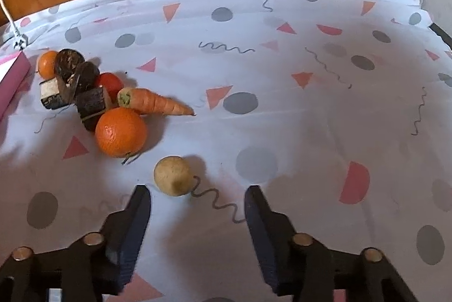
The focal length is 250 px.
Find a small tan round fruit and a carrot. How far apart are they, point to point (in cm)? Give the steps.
Small tan round fruit: at (174, 177), depth ≈ 15.2 cm
Carrot: at (144, 101), depth ≈ 19.3 cm
Offset in the image plane ≈ 5.7 cm
Depth offset = 19.3 − 15.2 = 4.1 cm
Straight-line distance = √(offset in the image plane² + depth offset²) = √(5.7² + 4.1²) = 7.0 cm
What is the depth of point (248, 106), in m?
0.210
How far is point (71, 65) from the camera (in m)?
0.257
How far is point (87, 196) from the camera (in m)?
0.166
